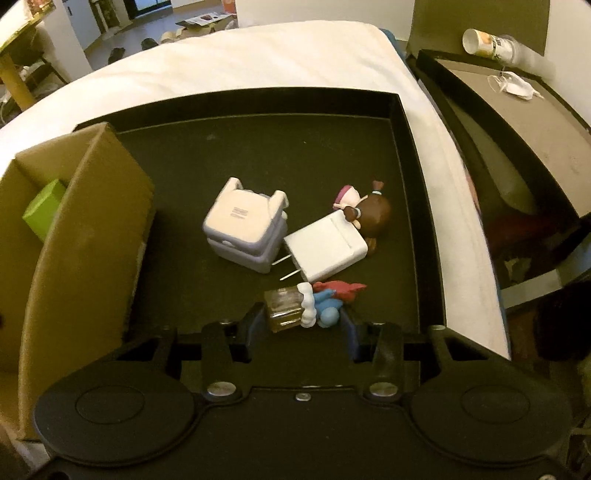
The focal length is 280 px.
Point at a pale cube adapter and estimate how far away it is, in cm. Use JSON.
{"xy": [244, 229], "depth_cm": 15.2}
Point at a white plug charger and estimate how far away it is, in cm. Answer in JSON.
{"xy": [325, 251], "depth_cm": 17.0}
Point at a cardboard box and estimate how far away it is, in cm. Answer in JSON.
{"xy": [89, 229], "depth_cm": 12.4}
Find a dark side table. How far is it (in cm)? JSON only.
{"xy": [517, 122], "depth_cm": 29.2}
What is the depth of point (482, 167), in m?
0.258
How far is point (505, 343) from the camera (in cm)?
15.1
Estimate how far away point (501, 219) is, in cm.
25.5
